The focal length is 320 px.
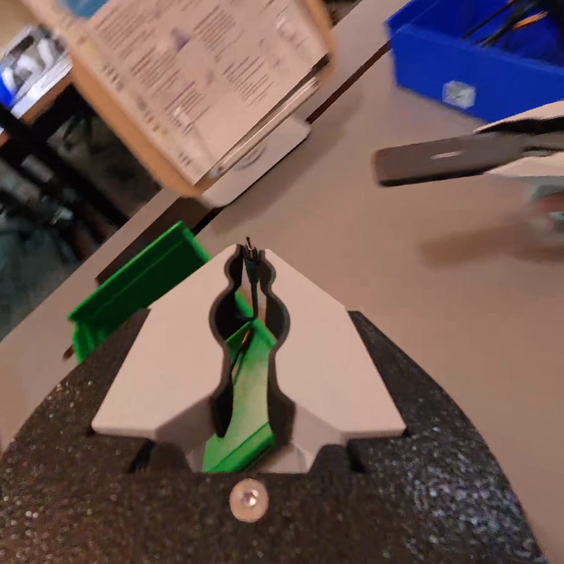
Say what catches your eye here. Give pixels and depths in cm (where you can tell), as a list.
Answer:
- thin black cable (251, 266)
- blue bin (510, 42)
- hub (445, 162): 29.7 cm

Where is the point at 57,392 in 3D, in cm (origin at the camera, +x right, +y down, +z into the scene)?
(-5.1, 2.5, 6.6)

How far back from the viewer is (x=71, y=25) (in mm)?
349

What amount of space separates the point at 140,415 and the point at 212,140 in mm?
457

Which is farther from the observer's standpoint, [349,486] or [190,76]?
[190,76]

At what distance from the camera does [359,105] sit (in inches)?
23.02

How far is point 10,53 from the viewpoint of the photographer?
1290mm

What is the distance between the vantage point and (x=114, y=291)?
1.445ft

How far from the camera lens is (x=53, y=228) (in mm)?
1732

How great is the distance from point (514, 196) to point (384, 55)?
0.395 meters

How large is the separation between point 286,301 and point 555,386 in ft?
1.155

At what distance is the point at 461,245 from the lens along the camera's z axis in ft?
1.360

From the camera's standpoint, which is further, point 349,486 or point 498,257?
point 498,257

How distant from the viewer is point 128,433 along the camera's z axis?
6.0 centimetres

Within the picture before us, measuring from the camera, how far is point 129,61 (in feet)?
1.259

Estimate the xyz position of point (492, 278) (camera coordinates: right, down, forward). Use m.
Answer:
(0.236, -0.004, 0.387)

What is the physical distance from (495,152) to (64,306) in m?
0.694
